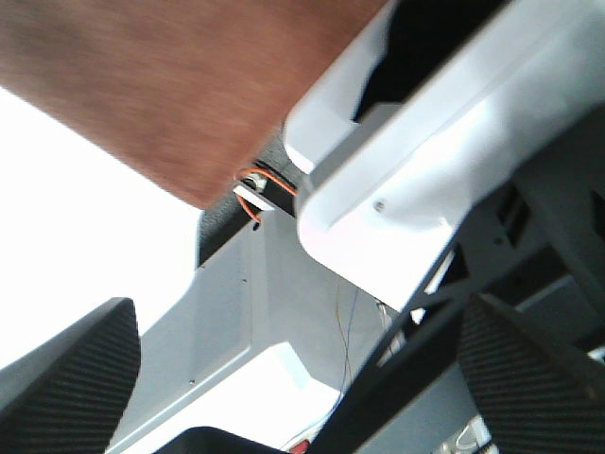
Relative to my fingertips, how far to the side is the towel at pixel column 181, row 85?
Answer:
42 mm to the left
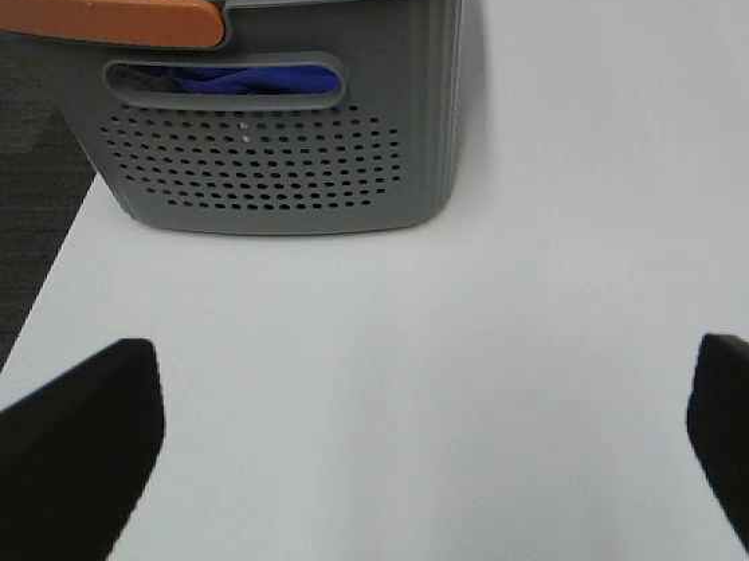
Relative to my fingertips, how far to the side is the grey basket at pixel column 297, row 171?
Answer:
73 mm to the left
